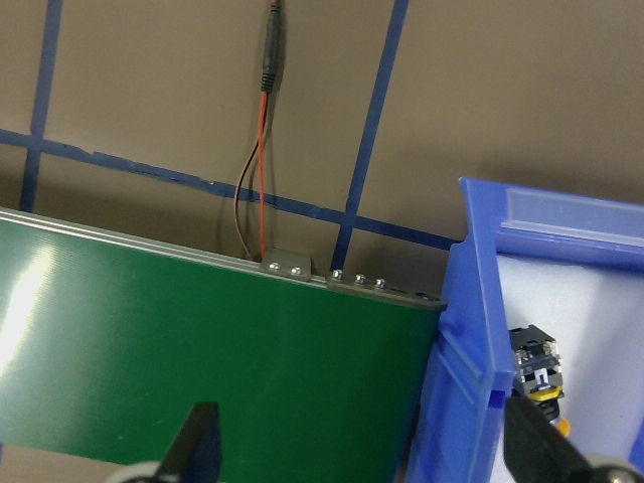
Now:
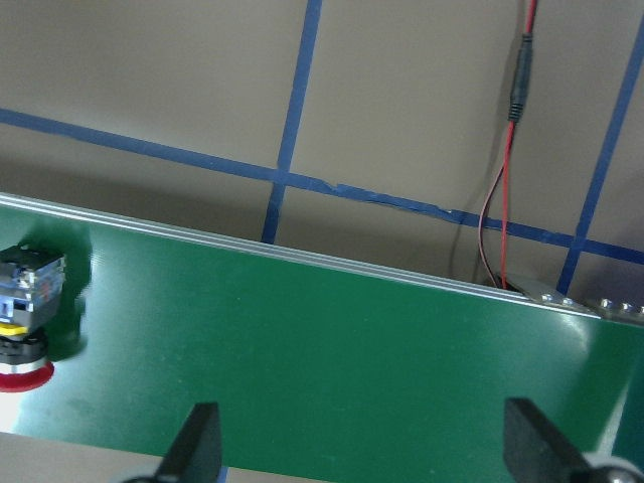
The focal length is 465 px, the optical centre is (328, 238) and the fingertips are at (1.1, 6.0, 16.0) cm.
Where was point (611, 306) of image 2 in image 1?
[342, 277]
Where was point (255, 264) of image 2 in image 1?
out of view
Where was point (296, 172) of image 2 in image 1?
[50, 139]
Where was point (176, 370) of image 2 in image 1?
out of view
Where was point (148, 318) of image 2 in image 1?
out of view
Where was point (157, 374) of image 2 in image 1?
out of view
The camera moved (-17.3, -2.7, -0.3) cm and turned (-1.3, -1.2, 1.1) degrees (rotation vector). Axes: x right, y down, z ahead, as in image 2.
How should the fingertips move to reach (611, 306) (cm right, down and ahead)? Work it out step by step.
In image 1: (342, 277)
Lens distortion: small
Corrected for the turn = (342, 277) rotated by (1.3, 1.2, -1.1) degrees = (352, 266)
Parallax in x = 352 - 611 = -259 px
Pixels from centre = 352 - 328 = 24 px
Depth = (focal length * move right - pixels from centre * move ahead) / parallax = (465 * (-17.3) - 24 * (-0.3)) / (-259) = (-8044.5 - (-7.2)) / (-259) = -8037.3 / (-259) = 31.0 cm
Right of the camera = (x - centre x) * depth / focal length = (611 - 328) * 31.0 / 465 = 18.9 cm
Down from the camera = (y - centre y) * depth / focal length = (306 - 238) * 31.0 / 465 = 4.5 cm
Offset = (right, down, depth) - fingertips = (18.9, 4.5, 31.0) - (1.1, 6.0, 16.0) = (17.8, -1.5, 15.0) cm
Between the fingers? no
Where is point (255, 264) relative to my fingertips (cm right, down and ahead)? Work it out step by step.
In image 1: out of view, so can't triangulate
Estimated depth ≈ 28.4 cm
Right of the camera = (x - centre x) * depth / focal length = (255 - 328) * 28.4 / 465 = -4.5 cm
Down from the camera = (y - centre y) * depth / focal length = (264 - 238) * 28.4 / 465 = 1.6 cm
Offset = (right, down, depth) - fingertips = (-4.5, 1.6, 28.4) - (1.1, 6.0, 16.0) = (-5.6, -4.4, 12.4) cm
Between the fingers? no
